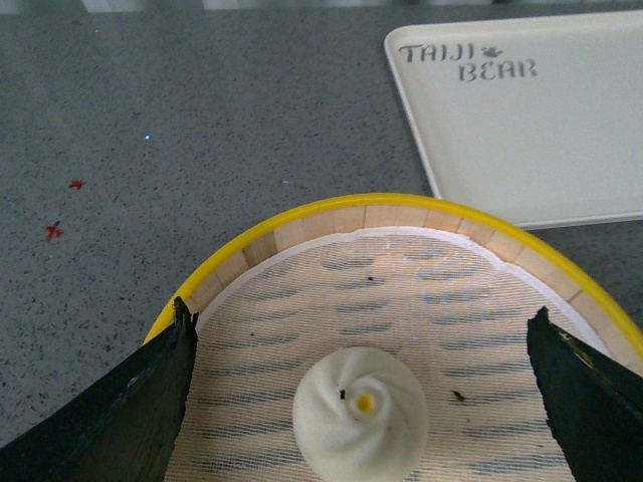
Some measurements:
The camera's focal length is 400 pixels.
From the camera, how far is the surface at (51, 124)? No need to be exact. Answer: 36 cm
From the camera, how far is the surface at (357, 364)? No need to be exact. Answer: 17 cm
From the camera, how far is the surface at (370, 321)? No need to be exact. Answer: 21 cm
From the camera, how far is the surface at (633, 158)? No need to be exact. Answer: 32 cm
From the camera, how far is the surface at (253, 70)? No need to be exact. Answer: 40 cm
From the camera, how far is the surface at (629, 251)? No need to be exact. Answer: 27 cm
